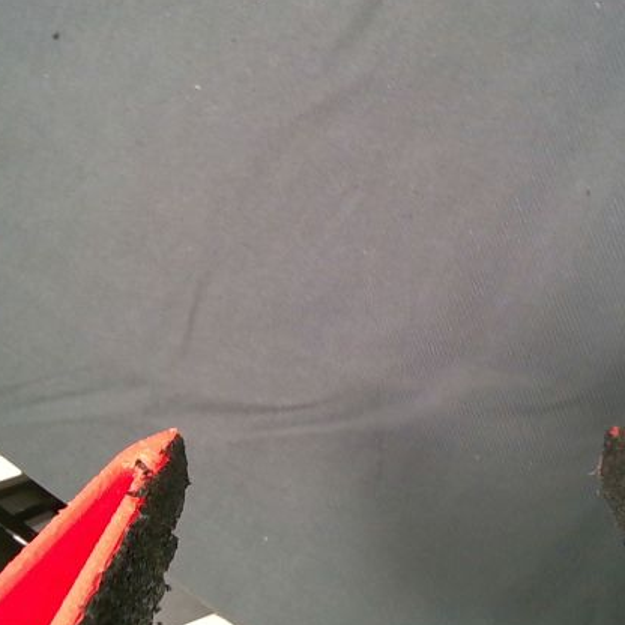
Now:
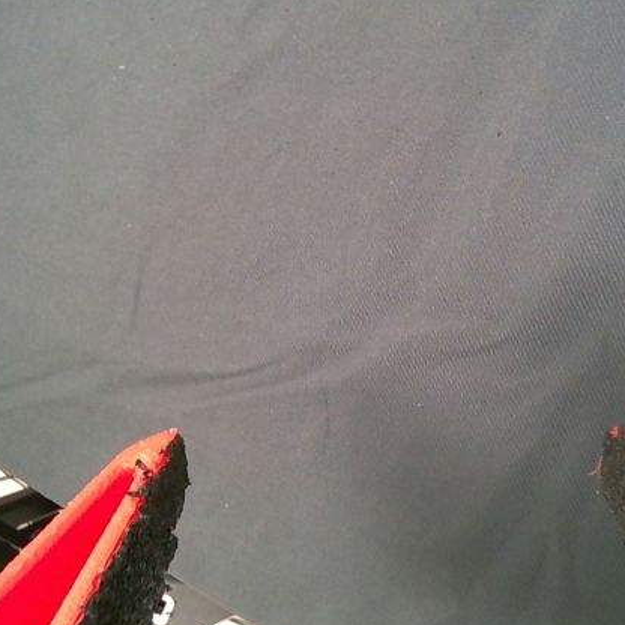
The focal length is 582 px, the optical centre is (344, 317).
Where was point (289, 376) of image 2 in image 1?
[344, 416]
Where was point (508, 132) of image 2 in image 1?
[597, 193]
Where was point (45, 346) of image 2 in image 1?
[91, 362]
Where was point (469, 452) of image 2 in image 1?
[523, 509]
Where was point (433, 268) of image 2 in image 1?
[505, 322]
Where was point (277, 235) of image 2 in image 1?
[345, 273]
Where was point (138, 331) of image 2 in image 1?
[190, 356]
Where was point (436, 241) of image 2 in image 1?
[511, 295]
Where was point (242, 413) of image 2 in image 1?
[291, 449]
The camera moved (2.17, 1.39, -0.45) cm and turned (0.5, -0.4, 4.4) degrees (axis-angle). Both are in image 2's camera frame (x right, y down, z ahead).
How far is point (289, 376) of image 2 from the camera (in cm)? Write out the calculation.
In image 1: (344, 416)
Lens distortion: small
Without the rotation = (344, 416) rotated by (-0.5, 0.4, -4.4) degrees = (356, 421)
Shift in x = 356 - 289 = 67 px
Pixels from centre = 356 - 344 = 12 px
Depth = (focal length · move right - pixels from centre · move ahead) / shift = (582 · 2.17 - 12 · (-0.45)) / 67 = (1262.94 - (-5.4)) / 67 = 1268.34 / 67 = 18.9 cm
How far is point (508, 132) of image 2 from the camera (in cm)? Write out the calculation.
In image 1: (597, 193)
Lens distortion: small
Without the rotation = (597, 193) rotated by (-0.5, 0.4, -4.4) degrees = (591, 179)
Shift in x = 591 - 508 = 83 px
Pixels from centre = 591 - 344 = 247 px
Depth = (focal length · move right - pixels from centre · move ahead) / shift = (582 · 2.17 - 247 · (-0.45)) / 83 = (1262.94 - (-111.15)) / 83 = 1374.09 / 83 = 16.6 cm
